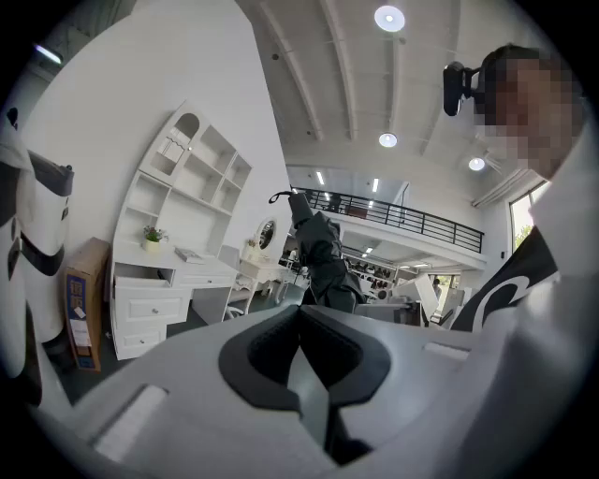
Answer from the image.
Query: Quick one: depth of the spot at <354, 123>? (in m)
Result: 4.23m
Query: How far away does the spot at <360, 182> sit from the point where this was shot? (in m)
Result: 5.70m
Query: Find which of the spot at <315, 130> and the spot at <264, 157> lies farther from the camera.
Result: the spot at <315, 130>
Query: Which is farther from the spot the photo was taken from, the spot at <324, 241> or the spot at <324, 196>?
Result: the spot at <324, 196>
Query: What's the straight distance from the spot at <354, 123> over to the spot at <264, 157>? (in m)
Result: 4.48m
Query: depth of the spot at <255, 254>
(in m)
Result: 2.37m
